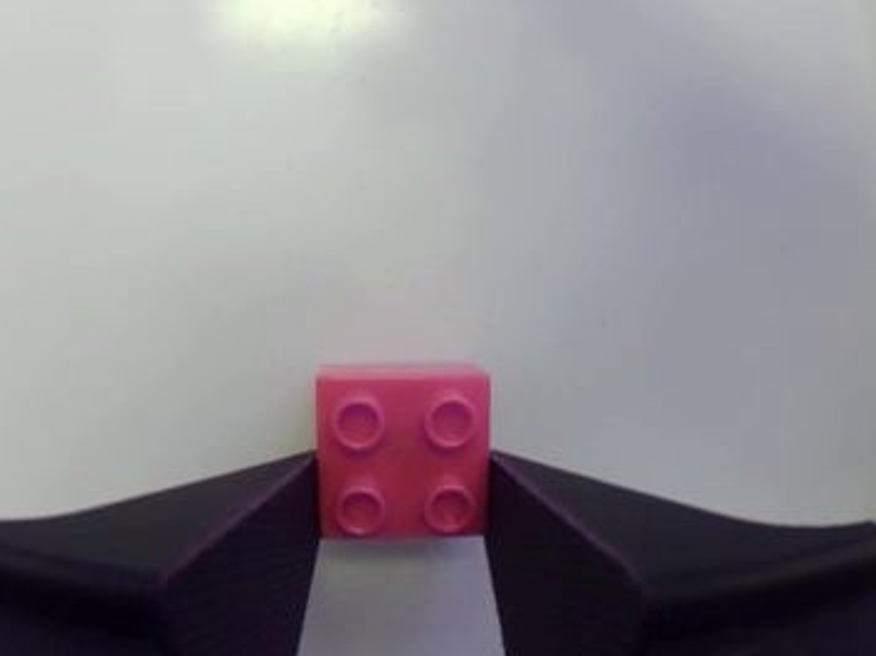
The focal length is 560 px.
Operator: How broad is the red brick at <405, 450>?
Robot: about 31 mm
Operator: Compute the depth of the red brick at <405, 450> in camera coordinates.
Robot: about 98 mm
